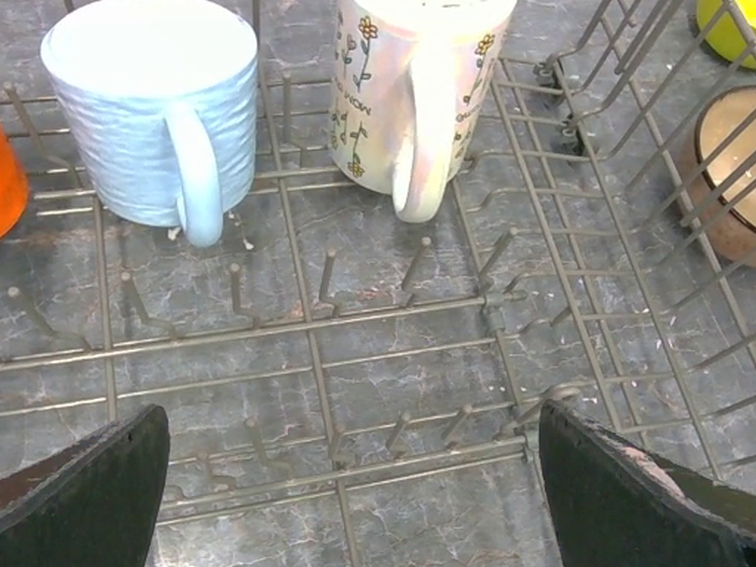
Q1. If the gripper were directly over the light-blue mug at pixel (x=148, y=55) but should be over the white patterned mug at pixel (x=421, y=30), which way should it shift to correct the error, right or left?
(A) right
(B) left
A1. (A) right

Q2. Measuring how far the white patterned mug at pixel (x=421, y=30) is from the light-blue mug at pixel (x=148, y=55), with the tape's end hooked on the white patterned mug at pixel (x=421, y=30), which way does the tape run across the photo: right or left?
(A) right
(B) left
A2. (B) left

